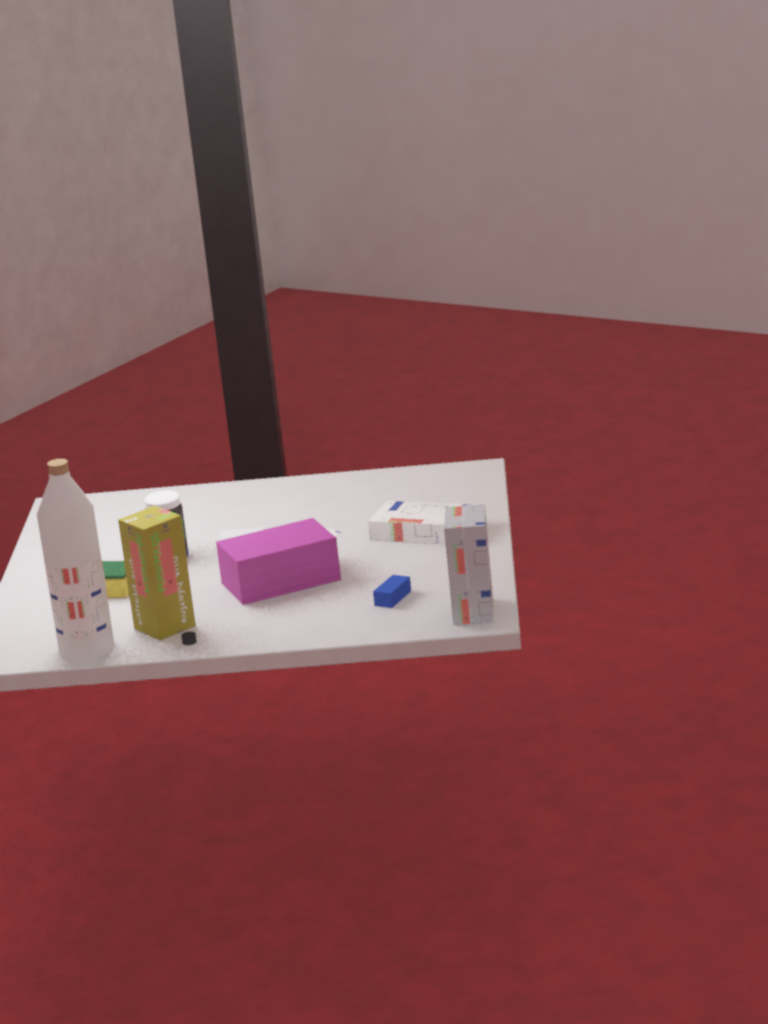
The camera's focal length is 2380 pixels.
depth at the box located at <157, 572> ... 3.7 m
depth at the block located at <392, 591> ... 3.7 m
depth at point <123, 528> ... 3.7 m
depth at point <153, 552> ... 3.7 m
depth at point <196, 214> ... 7.3 m
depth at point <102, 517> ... 4.2 m
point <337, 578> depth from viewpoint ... 3.9 m
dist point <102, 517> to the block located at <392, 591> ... 0.7 m
